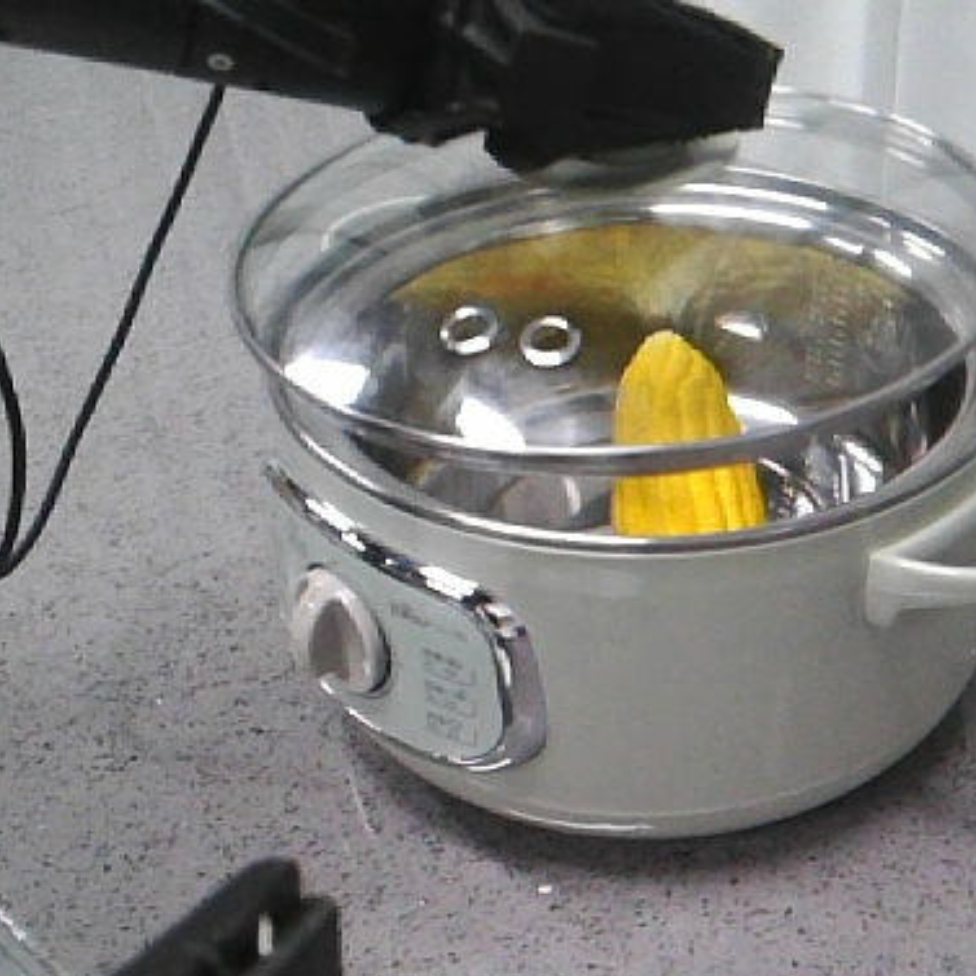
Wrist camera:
does the gripper need to shift left to line up with the pot handle at (907, 581)
Answer yes or no.

no

Distance the end effector must still advance to draw level with the yellow corn at (669, 399)?

31.6 centimetres

How far is the pot handle at (907, 581) from me, looking through this camera?

33.7 centimetres

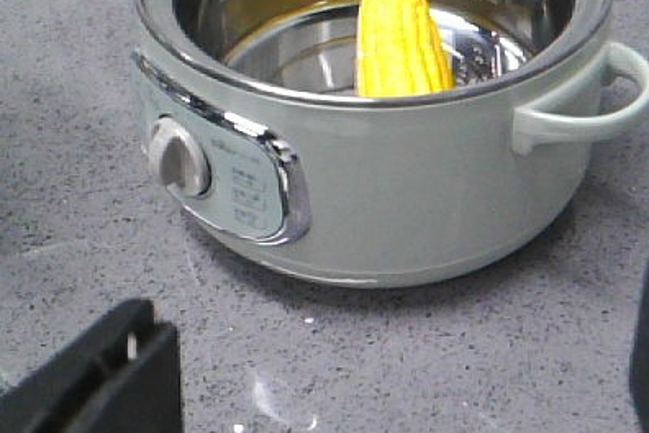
does the gripper need to shift left to line up with the pot handle at (538, 127)
Answer yes or no.

no

Distance the end effector must still advance to draw level with the corn at (402, 61)?

30.0 centimetres

How far is the pot handle at (538, 127) from me, looking through this camera?

33.8 centimetres

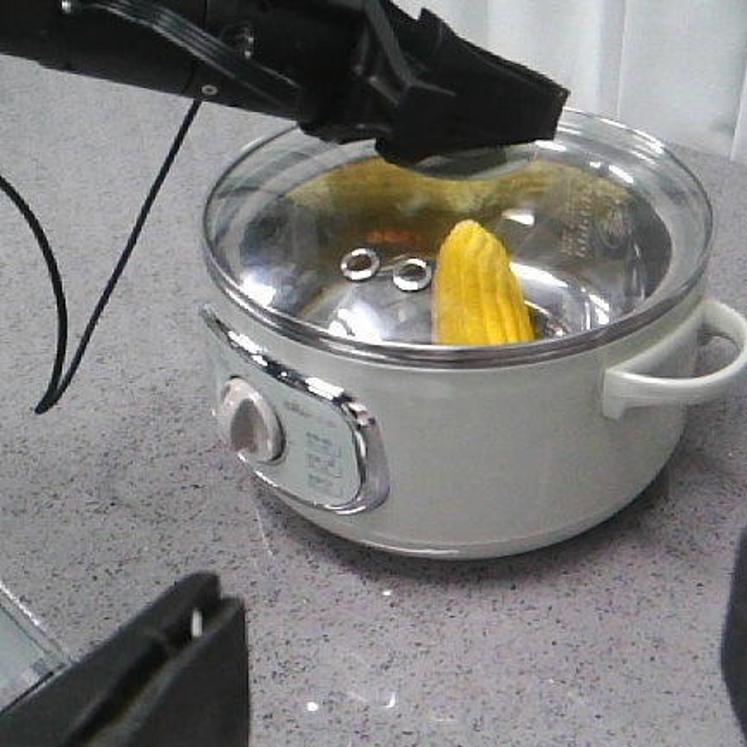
does the gripper need to shift left to line up with the pot handle at (628, 389)
Answer yes or no.

no

Distance the end effector must still advance to draw level with the pot handle at (628, 389)?

21.7 centimetres

How far is the corn at (478, 309) from me, looking through this camera?

41.5 centimetres

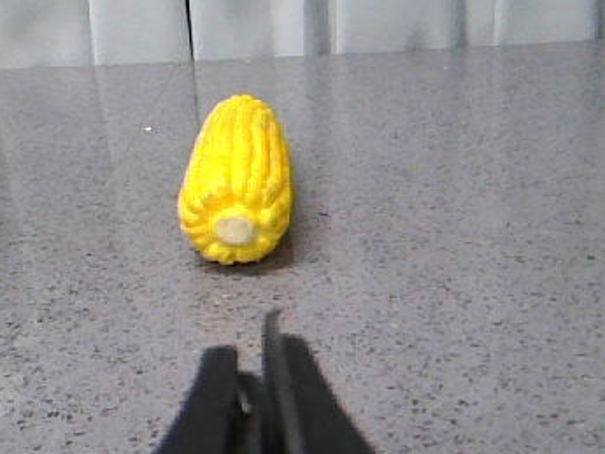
Distance the end effector must still advance to draw level with the corn at (237, 191)?

24.7 centimetres

